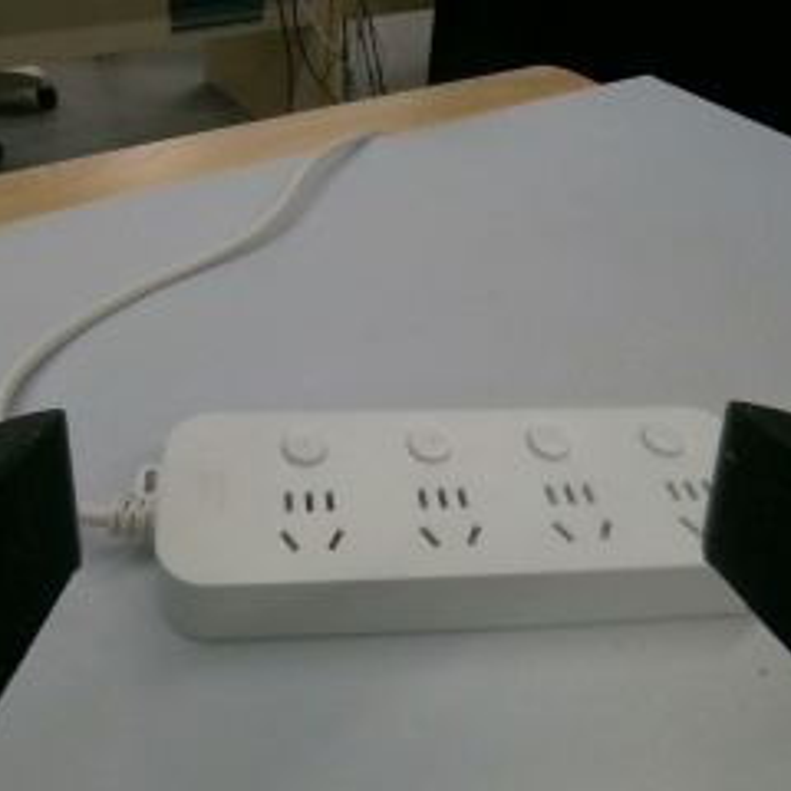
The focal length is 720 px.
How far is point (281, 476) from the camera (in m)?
0.226
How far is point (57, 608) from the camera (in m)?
0.222
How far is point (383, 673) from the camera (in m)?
0.213
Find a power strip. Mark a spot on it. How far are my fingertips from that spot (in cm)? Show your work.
Where the fingertips would meet: pixel (378, 443), depth ≈ 11.4 cm
Power strip: pixel (357, 522), depth ≈ 21.5 cm
Ahead = object depth - fingertip depth = 21.5 - 11.4 = 10.1 cm
Right of the fingertips ≈ 0.2 cm
Down from the fingertips ≈ 3.0 cm
Distance = √(ahead² + right² + down²) = √(10.1² + 0.2² + 3.0²) = 10.5 cm
